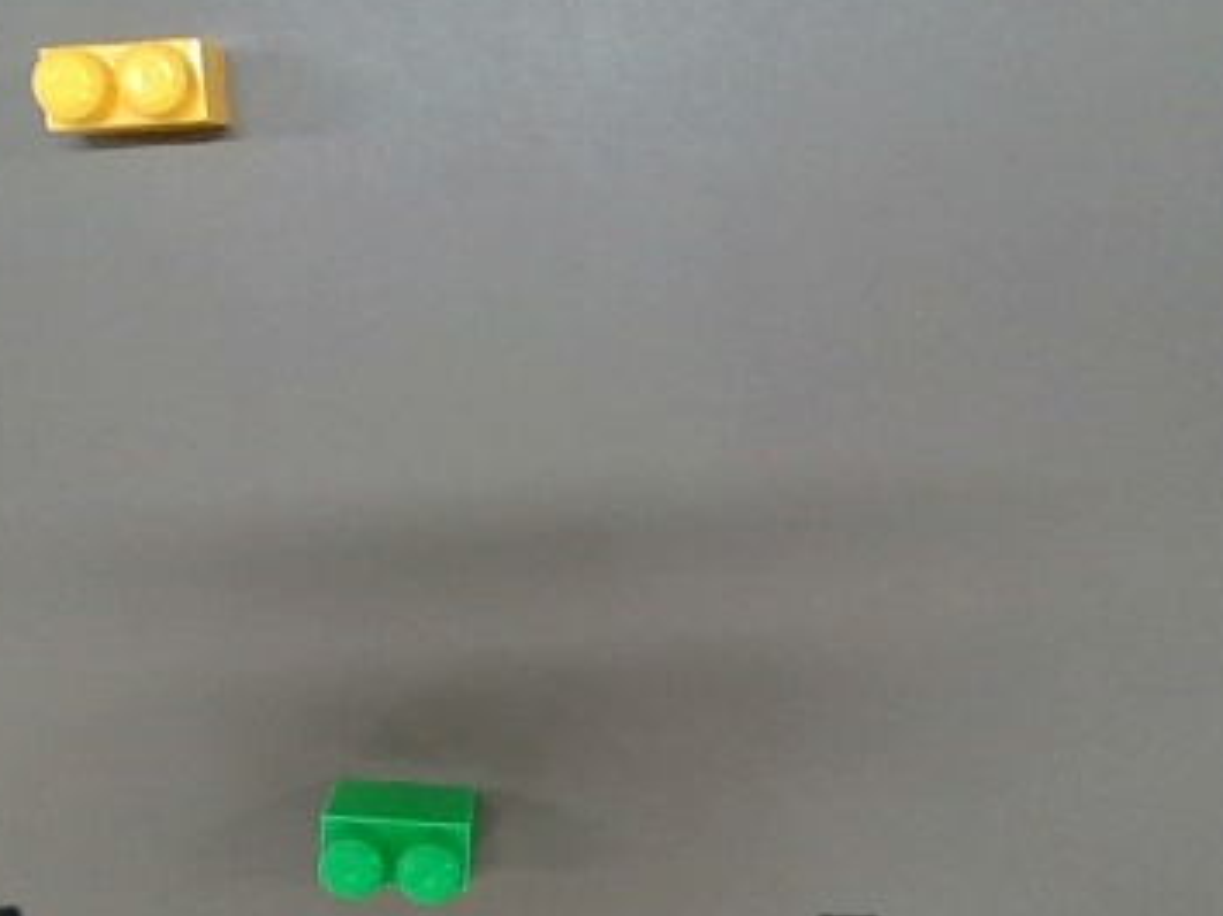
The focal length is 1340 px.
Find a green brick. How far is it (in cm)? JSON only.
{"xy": [381, 834], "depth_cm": 55.4}
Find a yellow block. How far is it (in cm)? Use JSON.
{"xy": [105, 84], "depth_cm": 49.8}
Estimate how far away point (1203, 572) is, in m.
0.57
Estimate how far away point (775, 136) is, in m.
0.54
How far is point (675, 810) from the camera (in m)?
0.59
